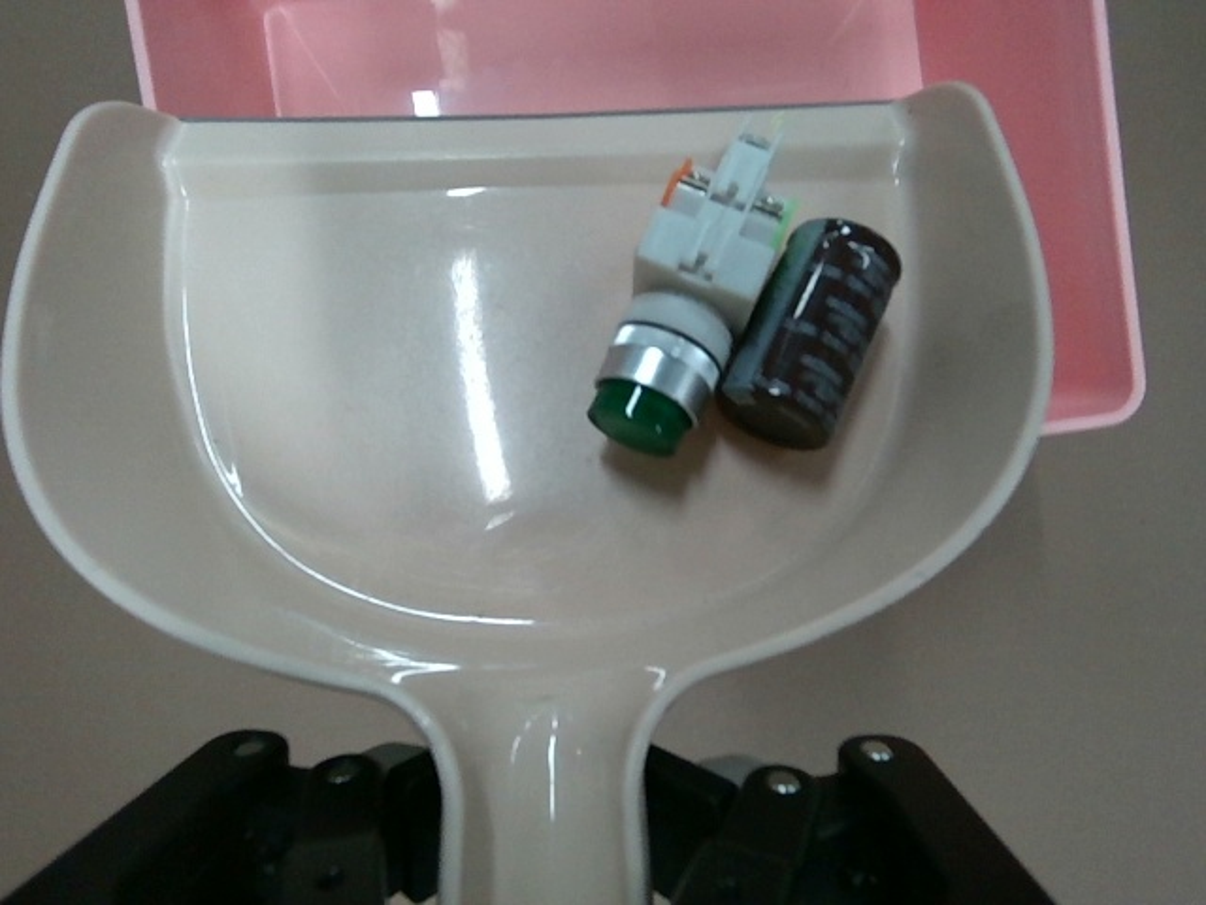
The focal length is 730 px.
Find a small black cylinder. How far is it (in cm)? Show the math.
Location: (818, 312)
Edge pixels: (764, 438), (855, 223)
Apparent size = √((855 - 764)² + (438 - 223)²) = 233 px
True size ≈ 5.4 cm
Distance = focal length · true size / apparent size = 730 · 5.4 / 233 = 16.9 cm
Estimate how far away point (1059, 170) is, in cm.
26.4
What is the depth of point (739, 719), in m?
0.35
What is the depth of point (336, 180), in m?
0.19
